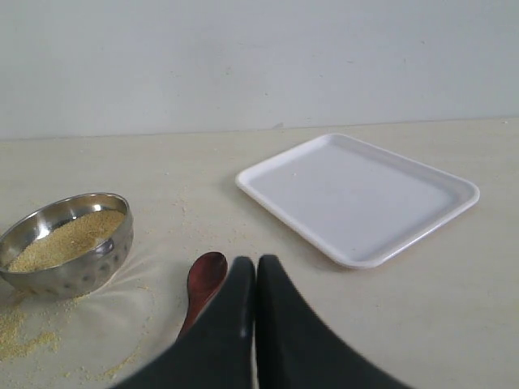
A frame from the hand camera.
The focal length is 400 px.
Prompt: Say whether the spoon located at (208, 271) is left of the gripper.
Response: yes

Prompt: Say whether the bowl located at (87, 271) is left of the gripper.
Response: yes

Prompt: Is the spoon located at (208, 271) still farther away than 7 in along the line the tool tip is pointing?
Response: yes

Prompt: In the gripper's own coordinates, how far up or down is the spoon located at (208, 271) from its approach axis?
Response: 0.158 m down

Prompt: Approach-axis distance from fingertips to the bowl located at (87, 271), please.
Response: approximately 0.228 m

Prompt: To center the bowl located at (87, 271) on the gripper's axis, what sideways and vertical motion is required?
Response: 0.159 m left; 0.146 m down

